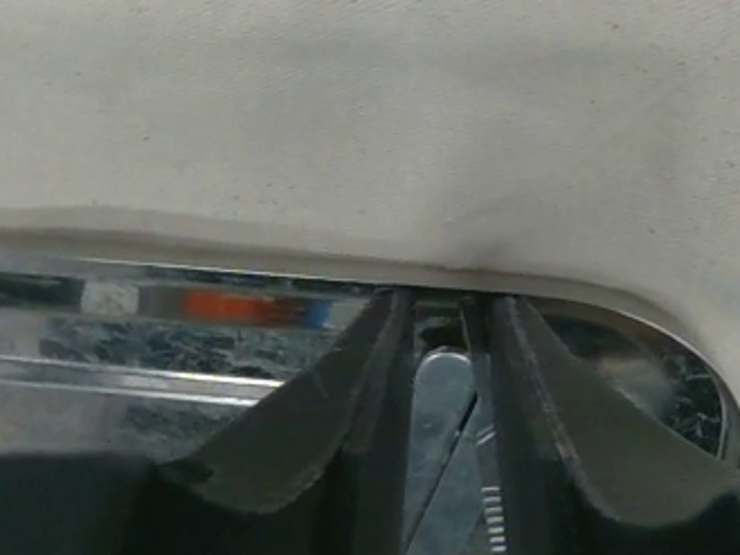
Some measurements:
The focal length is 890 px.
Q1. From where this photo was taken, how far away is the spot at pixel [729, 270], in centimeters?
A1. 13.9

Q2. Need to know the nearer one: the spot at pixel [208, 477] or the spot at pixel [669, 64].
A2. spot at pixel [208, 477]

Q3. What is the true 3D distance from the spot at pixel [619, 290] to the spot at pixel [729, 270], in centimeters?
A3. 1.8

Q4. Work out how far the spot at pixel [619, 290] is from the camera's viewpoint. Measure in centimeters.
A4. 14.3

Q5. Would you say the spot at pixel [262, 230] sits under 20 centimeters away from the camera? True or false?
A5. True.

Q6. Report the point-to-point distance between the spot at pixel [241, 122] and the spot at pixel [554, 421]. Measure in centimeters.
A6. 7.6

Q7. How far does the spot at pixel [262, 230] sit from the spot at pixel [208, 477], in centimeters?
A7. 8.1

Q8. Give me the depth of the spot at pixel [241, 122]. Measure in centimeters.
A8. 14.1

